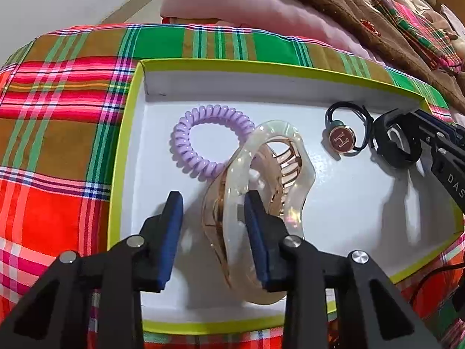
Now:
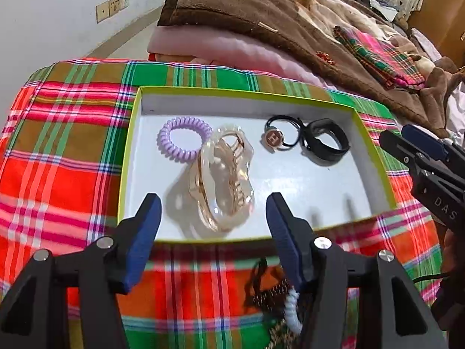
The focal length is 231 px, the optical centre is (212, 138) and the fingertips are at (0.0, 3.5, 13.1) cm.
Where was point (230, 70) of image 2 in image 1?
[271, 35]
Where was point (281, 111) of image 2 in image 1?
[342, 95]
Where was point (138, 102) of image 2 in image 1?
[140, 83]
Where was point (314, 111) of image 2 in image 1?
[378, 97]
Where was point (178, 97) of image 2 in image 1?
[199, 74]
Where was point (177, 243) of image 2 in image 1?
[202, 333]
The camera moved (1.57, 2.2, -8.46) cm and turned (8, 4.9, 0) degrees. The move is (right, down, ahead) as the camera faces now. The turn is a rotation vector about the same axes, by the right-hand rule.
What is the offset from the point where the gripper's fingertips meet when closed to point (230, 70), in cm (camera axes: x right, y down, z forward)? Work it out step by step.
Match in image 1: (271, 35)
Lens distortion: too large to triangulate
Depth: about 31.0 cm
Right of the camera: about 2.6 cm
Down from the camera: about -9.4 cm
From the fingertips = (right, down, depth) - fingertips = (2.6, -9.4, 31.0) - (0.0, 3.5, 13.1) = (2.6, -12.9, 17.9) cm
Would closing now pinch that exact spot? no
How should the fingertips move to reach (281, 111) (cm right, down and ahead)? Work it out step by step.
Match in image 1: (342, 95)
Lens distortion: too large to triangulate
Depth: about 27.0 cm
Right of the camera: about 8.4 cm
Down from the camera: about -3.3 cm
From the fingertips = (right, down, depth) - fingertips = (8.4, -3.3, 27.0) - (0.0, 3.5, 13.1) = (8.4, -6.8, 13.9) cm
Would closing now pinch that exact spot? no
